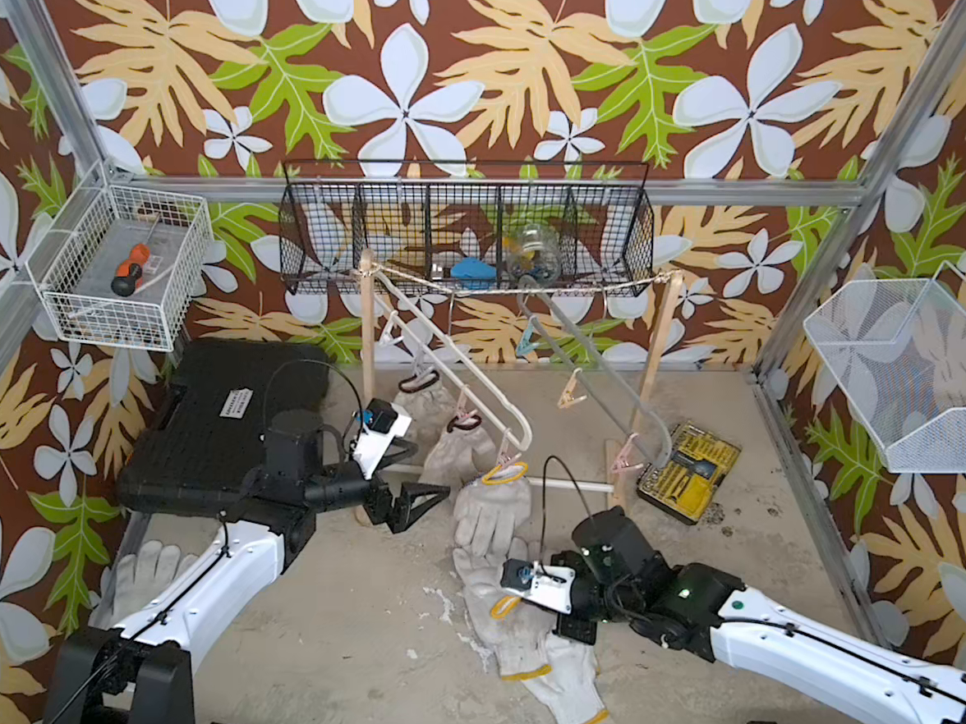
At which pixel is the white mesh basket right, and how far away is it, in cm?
(908, 355), 88.7 cm
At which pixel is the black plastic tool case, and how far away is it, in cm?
(215, 419), 105.5 cm
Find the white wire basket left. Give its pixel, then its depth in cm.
(123, 263), 81.7 cm
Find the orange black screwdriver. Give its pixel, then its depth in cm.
(130, 274), 81.2 cm
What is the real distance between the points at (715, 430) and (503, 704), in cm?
62.1
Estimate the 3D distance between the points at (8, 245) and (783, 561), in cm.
119.9
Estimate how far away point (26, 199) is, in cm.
78.5
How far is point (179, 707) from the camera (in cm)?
43.7
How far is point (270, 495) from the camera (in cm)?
67.6
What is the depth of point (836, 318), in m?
1.061
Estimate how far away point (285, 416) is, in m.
0.684
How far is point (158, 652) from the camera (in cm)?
43.9
